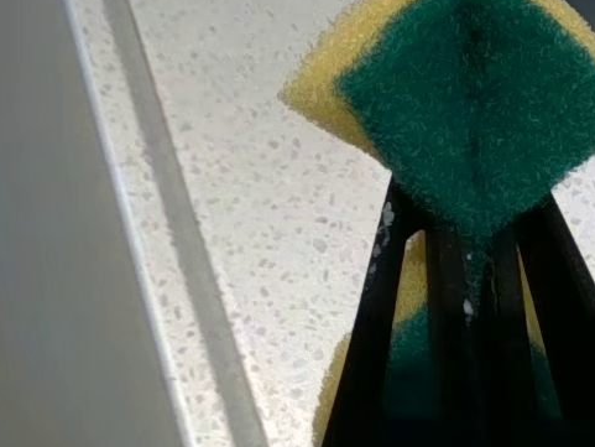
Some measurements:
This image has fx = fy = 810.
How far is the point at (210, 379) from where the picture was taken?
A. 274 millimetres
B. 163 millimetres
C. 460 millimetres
A

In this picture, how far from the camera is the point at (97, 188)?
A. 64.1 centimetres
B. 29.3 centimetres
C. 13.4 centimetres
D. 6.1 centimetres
B

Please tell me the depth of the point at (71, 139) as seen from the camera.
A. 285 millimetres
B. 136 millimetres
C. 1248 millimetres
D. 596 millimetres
A

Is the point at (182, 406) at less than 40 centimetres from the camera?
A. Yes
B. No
A

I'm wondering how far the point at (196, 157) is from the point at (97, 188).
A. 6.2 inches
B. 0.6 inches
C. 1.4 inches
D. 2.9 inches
D

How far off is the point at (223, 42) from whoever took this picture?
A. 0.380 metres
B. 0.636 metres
A

